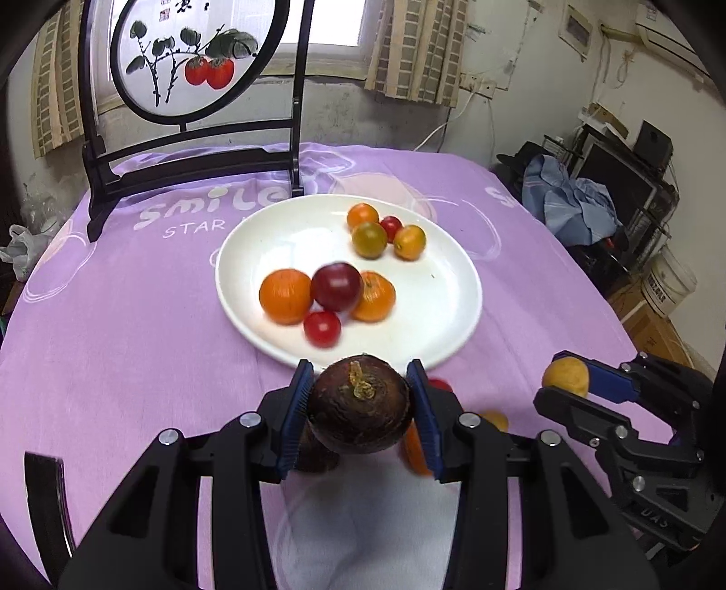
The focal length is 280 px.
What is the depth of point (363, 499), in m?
0.16
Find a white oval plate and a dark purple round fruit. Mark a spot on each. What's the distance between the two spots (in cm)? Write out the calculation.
White oval plate: pixel (303, 234), depth ≈ 31.5 cm
Dark purple round fruit: pixel (336, 287), depth ≈ 20.0 cm
Difference in the image plane ≈ 8.3 cm
Depth difference = 31.5 - 20.0 = 11.5 cm
Distance = sqrt(difference in the image plane^2 + depth difference^2) = sqrt(8.3^2 + 11.5^2) = 14.2 cm
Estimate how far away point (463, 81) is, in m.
0.82
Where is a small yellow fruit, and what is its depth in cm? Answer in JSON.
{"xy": [568, 373], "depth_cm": 10.5}
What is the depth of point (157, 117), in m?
0.26
